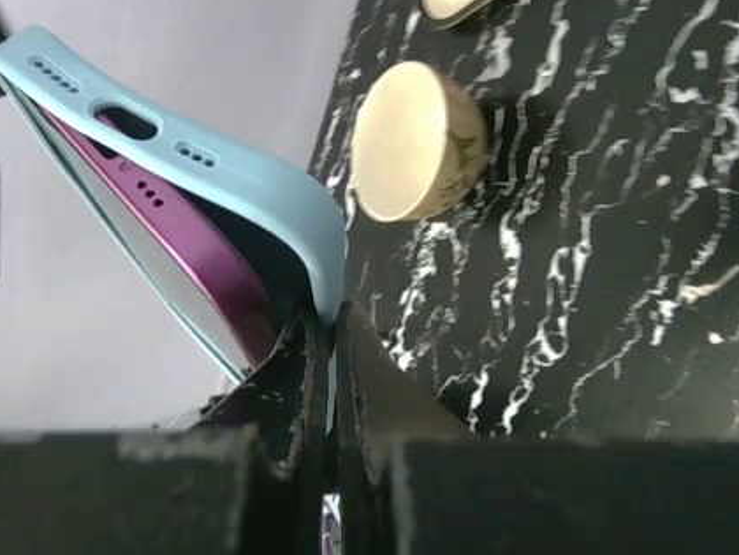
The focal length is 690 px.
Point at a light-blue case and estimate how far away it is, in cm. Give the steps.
Location: (229, 173)
Edges: (17, 33), (343, 268)
Span in pixels = √((343 - 17)² + (268 - 33)²) = 402 px
Real span ≈ 7.6 cm
Depth = focal length × real span / span in pixels = 690 × 7.6 / 402 = 13.0 cm
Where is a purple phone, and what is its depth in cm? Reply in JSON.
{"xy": [185, 256], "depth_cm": 12.6}
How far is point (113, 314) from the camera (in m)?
0.794
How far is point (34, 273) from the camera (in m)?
0.735
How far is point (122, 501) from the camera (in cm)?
3.2
